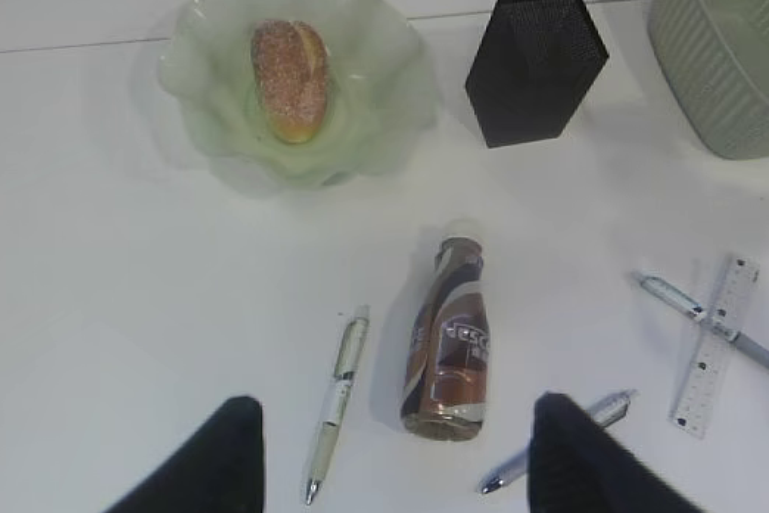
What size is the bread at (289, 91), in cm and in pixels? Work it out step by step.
Physical size ~ 9.5 cm
Edge pixels: (289, 22), (289, 142)
Size in pixels = 142 - 22 = 120 px
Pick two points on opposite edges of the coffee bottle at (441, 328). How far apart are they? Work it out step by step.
Physical size ~ 5.3 cm
Edge pixels: (414, 325), (488, 335)
Size in pixels = sqrt((488 - 414)**2 + (335 - 325)**2) = 75 px
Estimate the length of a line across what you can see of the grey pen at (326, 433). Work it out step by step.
Physical size ~ 15.0 cm
Edge pixels: (307, 504), (362, 305)
Size in pixels = sqrt((362 - 307)**2 + (504 - 305)**2) = 206 px
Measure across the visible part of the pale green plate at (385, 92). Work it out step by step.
Physical size ~ 21.9 cm
Edge pixels: (175, 31), (432, 122)
Size in pixels = sqrt((432 - 175)**2 + (122 - 31)**2) = 273 px
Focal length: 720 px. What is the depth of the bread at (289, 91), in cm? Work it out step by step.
Depth = focal length * physical size / size in pixels = 720 * 9.5 / 120 = 57.0 cm
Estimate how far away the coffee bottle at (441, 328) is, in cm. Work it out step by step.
Depth = focal length * physical size / size in pixels = 720 * 5.3 / 75 = 50.9 cm
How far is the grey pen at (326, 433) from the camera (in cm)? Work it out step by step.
Depth = focal length * physical size / size in pixels = 720 * 15.0 / 206 = 52.4 cm
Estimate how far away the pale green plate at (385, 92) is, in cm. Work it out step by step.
Depth = focal length * physical size / size in pixels = 720 * 21.9 / 273 = 57.8 cm
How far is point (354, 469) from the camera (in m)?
0.505
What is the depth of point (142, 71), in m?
0.621
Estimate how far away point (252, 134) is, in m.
0.609
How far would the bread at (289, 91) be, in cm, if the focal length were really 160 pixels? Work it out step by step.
Depth = focal length * physical size / size in pixels = 160 * 9.5 / 120 = 12.7 cm
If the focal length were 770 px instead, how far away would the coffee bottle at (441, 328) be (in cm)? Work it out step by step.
Depth = focal length * physical size / size in pixels = 770 * 5.3 / 75 = 54.4 cm
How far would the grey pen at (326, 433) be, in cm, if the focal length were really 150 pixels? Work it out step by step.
Depth = focal length * physical size / size in pixels = 150 * 15.0 / 206 = 10.9 cm
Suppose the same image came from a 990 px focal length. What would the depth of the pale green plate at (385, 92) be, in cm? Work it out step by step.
Depth = focal length * physical size / size in pixels = 990 * 21.9 / 273 = 79.4 cm
